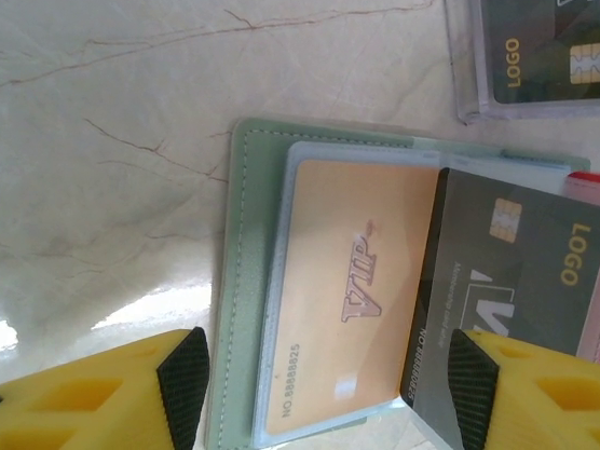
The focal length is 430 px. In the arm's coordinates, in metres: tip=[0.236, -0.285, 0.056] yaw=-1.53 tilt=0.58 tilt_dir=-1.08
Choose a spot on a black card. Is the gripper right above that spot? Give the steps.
Black card: at (510, 277)
Spot straight below the gripper: (270, 297)
Offset right in the picture ≈ 0.059 m
Offset up in the picture ≈ 0.005 m
Picture right, in the arm's axes = (cos(yaw), sin(yaw)) = (cos(-1.53), sin(-1.53)) = (0.041, -0.999)
Picture up, in the arm's axes = (-sin(yaw), cos(yaw)) = (0.999, 0.041)
Move = offset right × picture right + offset up × picture up = 0.059 × (0.041, -0.999) + 0.005 × (0.999, 0.041) = (0.007, -0.059) m
Goal = tip + move = (0.236, -0.285) + (0.007, -0.059) = (0.243, -0.344) m
Length of the move = √(0.007² + (-0.059)²) = 0.059 m
Lined up (within 0.02 m)? 0.059 ≥ 0.02, so no
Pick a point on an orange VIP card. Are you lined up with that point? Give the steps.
Orange VIP card: at (353, 310)
Spot straight below the gripper: (270, 297)
Offset right in the picture ≈ 0.027 m
Offset up in the picture ≈ -0.010 m
Picture right, in the arm's axes = (cos(yaw), sin(yaw)) = (cos(-1.53), sin(-1.53)) = (0.041, -0.999)
Picture up, in the arm's axes = (-sin(yaw), cos(yaw)) = (0.999, 0.041)
Move = offset right × picture right + offset up × picture up = 0.027 × (0.041, -0.999) + (-0.010) × (0.999, 0.041) = (-0.009, -0.027) m
Goal = tip + move = (0.236, -0.285) + (-0.009, -0.027) = (0.227, -0.312) m
Length of the move = √((-0.009)² + (-0.027)²) = 0.028 m
Lined up (within 0.02 m)? 0.028 ≥ 0.02, so no
